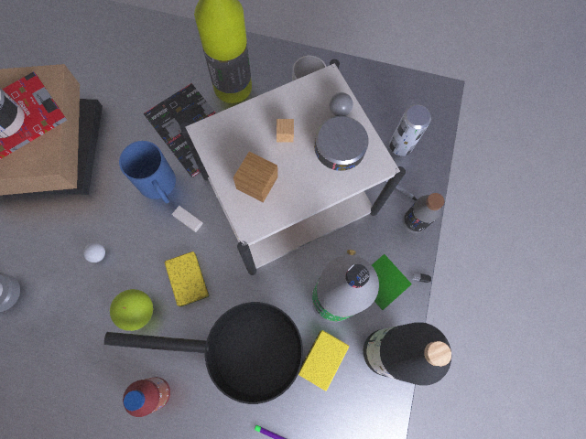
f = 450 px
Along the viewing direction, how far away is the mug seen at (x=144, y=165)? About 37 inches
Estimate the distance between the camera and the cube seen at (x=285, y=130). About 28 inches
How far back from the lens is the can seen at (x=409, y=130)? About 34 inches
How much farther from the camera is the spot at (x=48, y=134) than the bottle seen at (x=344, y=288)? About 10 inches
For the log: distance between the can seen at (x=409, y=130) and the mug seen at (x=144, y=165)? About 22 inches
Which of these is closer to the viewer: the spot at (x=23, y=243) or the spot at (x=565, y=164)? The spot at (x=23, y=243)
